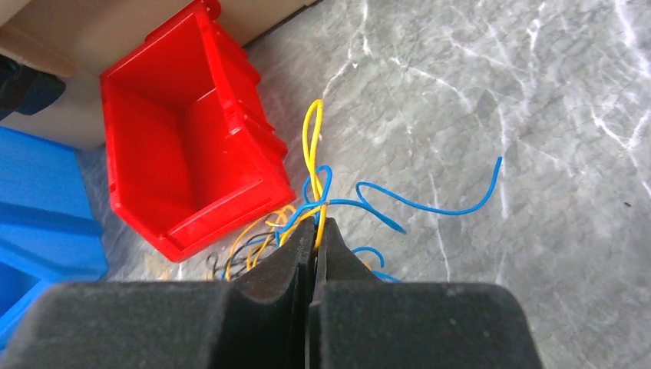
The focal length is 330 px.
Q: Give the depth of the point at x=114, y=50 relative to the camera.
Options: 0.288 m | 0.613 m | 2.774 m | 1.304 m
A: 0.288 m
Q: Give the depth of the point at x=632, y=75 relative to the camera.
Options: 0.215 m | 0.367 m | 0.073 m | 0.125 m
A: 0.215 m
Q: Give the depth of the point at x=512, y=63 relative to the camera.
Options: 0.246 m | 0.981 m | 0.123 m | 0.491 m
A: 0.246 m
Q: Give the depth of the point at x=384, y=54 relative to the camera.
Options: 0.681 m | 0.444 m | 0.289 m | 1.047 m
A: 0.289 m
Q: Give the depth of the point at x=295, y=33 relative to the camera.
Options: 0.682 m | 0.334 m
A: 0.334 m
